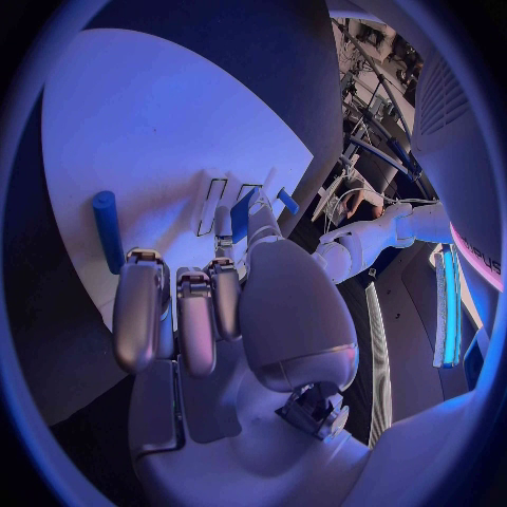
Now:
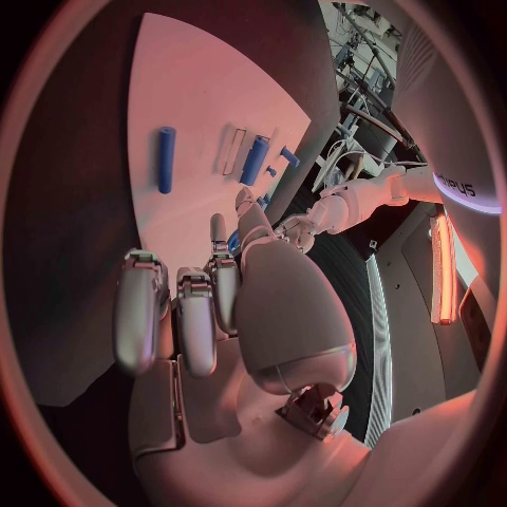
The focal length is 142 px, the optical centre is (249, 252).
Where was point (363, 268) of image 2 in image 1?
[363, 296]
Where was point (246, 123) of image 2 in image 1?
[229, 166]
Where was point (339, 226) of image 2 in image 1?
[340, 278]
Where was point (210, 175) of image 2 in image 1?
[181, 236]
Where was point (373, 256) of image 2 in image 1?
[372, 283]
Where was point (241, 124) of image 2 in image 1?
[221, 169]
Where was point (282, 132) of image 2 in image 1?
[279, 172]
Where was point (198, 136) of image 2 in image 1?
[155, 194]
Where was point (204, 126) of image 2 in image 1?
[162, 179]
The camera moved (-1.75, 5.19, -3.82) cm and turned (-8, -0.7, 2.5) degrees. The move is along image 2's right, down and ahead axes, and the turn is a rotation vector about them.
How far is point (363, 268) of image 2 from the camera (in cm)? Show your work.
In image 1: (363, 296)
Lens distortion: too large to triangulate
Depth ≈ 231.4 cm
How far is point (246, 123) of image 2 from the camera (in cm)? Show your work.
In image 1: (229, 166)
Lens distortion: too large to triangulate
Depth ≈ 15.7 cm
